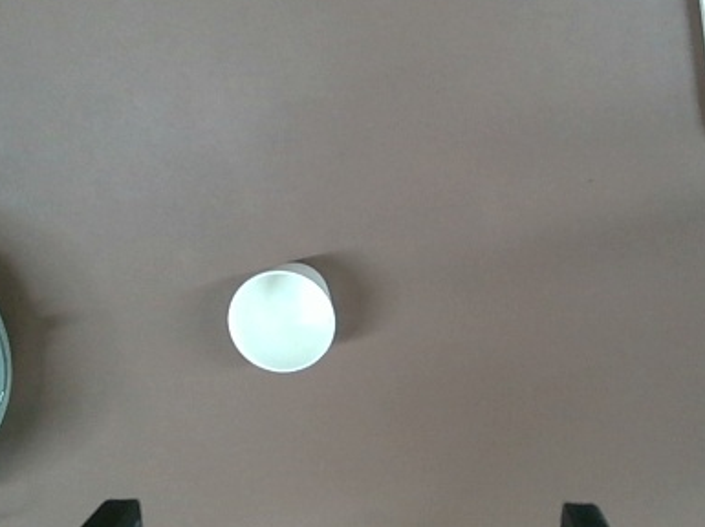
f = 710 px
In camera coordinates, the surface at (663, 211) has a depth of 57.4 cm.
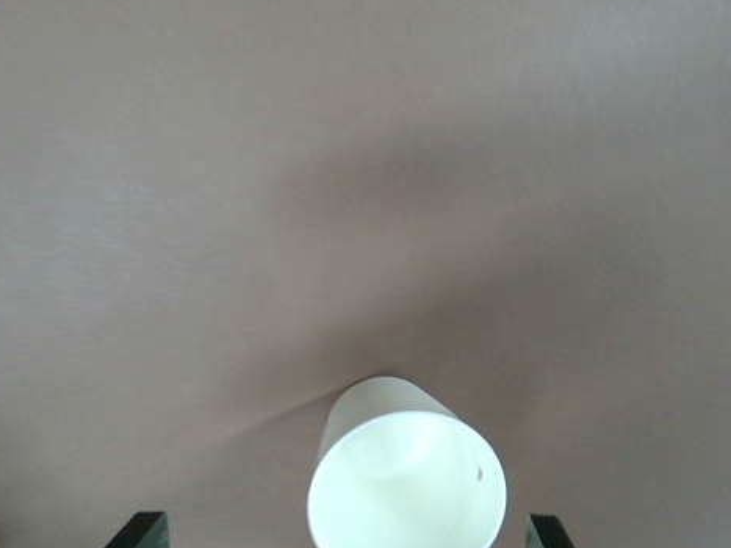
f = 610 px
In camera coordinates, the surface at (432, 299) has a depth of 30.0 cm.
